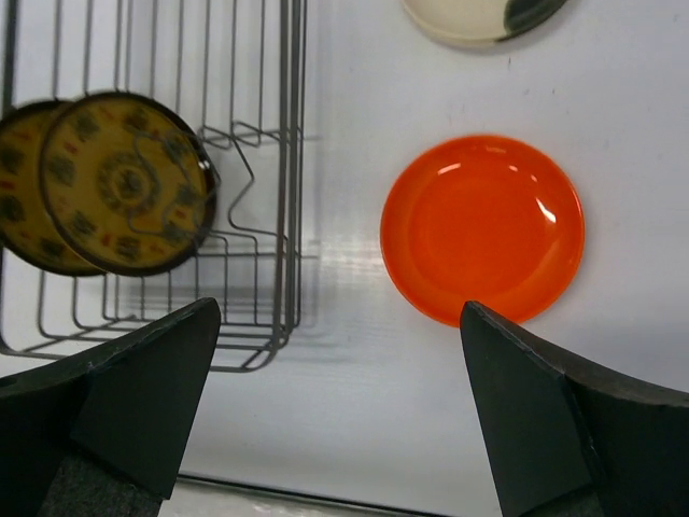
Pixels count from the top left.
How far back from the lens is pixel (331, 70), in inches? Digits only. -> 15.1
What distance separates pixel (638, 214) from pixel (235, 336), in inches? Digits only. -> 13.7
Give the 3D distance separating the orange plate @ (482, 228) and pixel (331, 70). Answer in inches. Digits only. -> 7.8
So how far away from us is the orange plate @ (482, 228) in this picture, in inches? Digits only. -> 13.1
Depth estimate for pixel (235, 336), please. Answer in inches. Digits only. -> 15.4
